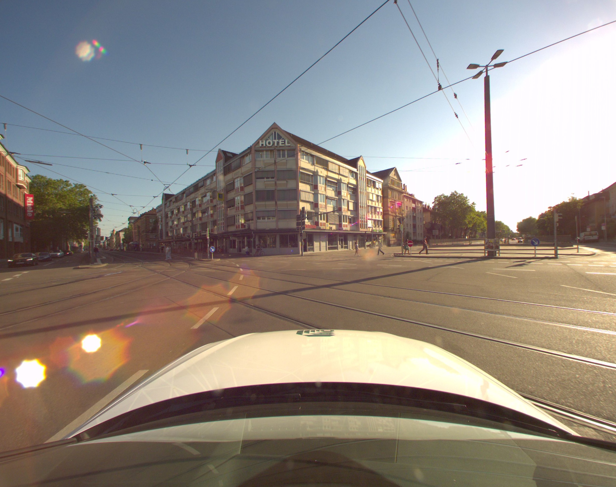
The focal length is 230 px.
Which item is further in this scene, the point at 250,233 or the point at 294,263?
the point at 250,233

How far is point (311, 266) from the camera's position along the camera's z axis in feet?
50.4

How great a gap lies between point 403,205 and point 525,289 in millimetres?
65702

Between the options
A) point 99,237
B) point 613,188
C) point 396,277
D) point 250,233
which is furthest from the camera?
point 613,188

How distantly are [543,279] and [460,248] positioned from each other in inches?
1099

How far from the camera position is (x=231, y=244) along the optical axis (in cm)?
4280

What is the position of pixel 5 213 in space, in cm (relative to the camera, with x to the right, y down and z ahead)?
(-4639, -420, 3483)

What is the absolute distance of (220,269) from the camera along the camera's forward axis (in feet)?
51.1

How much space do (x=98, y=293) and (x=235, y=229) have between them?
31.8 meters

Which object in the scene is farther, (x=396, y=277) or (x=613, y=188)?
(x=613, y=188)

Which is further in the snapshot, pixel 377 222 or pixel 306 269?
pixel 377 222

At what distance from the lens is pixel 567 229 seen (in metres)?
77.0

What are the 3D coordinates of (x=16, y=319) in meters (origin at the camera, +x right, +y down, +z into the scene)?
(-6.86, 1.78, 5.34)

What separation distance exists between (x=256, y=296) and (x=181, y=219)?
6497 centimetres

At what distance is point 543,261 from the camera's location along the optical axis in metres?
13.8

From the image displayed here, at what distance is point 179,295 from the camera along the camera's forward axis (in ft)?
24.4

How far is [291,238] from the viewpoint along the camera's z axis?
43.5 meters

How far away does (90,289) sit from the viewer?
9.03 meters

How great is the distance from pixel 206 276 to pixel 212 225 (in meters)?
39.4

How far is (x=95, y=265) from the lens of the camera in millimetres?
22712

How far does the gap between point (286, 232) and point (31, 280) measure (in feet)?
82.7

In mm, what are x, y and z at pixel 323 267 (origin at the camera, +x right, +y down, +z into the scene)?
(727, 1556, 14568)

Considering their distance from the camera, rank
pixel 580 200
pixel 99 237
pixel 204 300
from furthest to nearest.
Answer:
pixel 580 200 > pixel 99 237 > pixel 204 300
